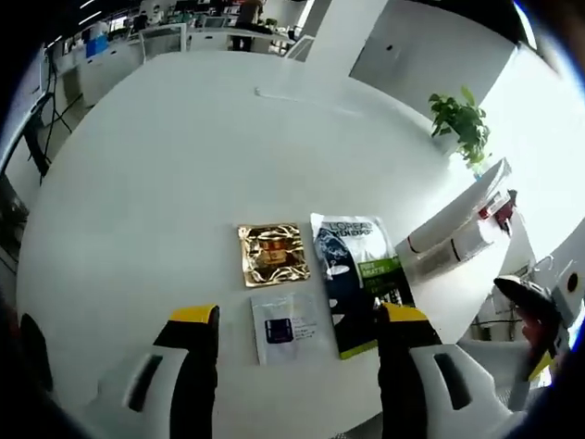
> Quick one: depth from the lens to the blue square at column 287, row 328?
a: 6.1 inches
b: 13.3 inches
a
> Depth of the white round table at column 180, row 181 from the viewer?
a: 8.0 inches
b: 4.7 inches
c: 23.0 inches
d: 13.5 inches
a
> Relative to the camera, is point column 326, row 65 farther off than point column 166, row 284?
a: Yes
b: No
a
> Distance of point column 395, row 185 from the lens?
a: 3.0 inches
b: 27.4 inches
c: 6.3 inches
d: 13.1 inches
d
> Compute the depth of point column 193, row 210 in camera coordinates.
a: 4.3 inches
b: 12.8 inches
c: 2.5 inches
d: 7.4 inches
d
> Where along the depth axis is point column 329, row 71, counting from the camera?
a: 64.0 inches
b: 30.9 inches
b
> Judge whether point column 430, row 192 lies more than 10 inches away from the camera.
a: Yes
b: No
a
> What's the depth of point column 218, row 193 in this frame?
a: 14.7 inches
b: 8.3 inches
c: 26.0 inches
b
